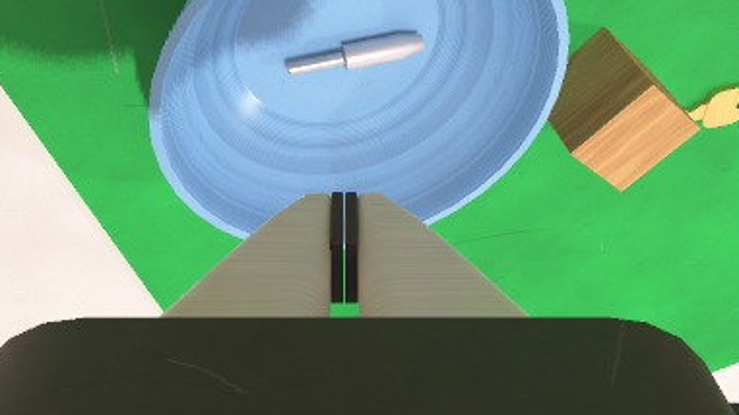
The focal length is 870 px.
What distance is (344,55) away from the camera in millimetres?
265

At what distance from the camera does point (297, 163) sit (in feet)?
0.937

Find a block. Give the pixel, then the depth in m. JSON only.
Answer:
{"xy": [617, 111], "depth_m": 0.281}

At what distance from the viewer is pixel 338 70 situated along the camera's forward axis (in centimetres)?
27.4

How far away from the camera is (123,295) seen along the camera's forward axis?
1.085ft

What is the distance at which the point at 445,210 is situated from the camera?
11.28 inches

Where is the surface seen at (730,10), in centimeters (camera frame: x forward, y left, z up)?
(30.9, -12.7, 7.0)

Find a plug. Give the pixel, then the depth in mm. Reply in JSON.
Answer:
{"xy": [363, 55], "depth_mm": 263}

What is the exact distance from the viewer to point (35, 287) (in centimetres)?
31.5

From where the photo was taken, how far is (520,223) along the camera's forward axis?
0.363 metres

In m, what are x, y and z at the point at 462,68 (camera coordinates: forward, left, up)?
(0.279, -0.030, 0.045)

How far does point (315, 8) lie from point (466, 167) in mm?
73

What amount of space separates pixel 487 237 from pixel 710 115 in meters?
0.099

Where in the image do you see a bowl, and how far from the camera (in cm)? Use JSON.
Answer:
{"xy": [371, 115], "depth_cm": 29.0}

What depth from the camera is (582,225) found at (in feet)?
1.232

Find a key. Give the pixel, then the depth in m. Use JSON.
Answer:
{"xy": [722, 105], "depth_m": 0.340}
